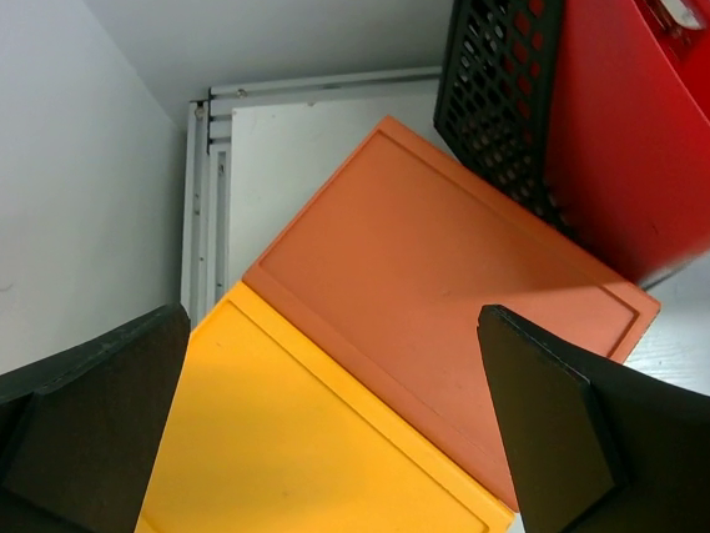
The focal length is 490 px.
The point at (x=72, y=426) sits 89 millimeters from the camera.
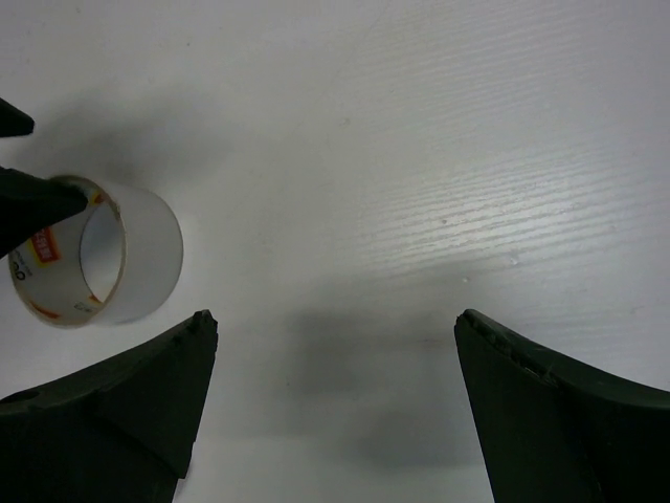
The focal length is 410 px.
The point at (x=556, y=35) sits 196 millimeters from the camera.
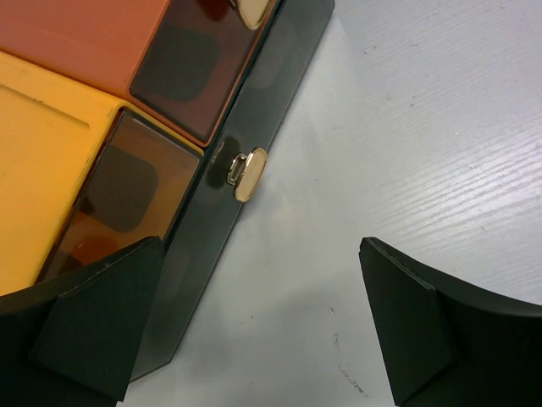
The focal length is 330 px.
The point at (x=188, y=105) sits 163 millimeters from the camera.
